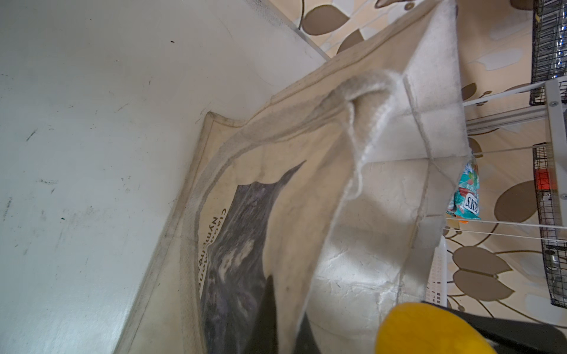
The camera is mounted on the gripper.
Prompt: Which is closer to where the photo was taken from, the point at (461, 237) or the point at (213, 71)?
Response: The point at (213, 71).

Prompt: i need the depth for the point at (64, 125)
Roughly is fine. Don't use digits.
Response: Twenty-one centimetres.

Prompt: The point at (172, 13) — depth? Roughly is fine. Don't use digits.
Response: Twenty-nine centimetres.

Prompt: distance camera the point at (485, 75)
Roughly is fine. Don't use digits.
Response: Fifty-four centimetres.

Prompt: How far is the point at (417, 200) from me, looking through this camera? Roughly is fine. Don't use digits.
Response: Twenty-five centimetres.

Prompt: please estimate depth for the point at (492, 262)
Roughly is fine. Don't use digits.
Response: Sixty-two centimetres.

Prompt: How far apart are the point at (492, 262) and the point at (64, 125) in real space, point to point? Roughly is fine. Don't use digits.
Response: One hundred three centimetres.

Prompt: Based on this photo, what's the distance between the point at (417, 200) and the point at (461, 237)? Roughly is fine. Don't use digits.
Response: Sixty-seven centimetres.

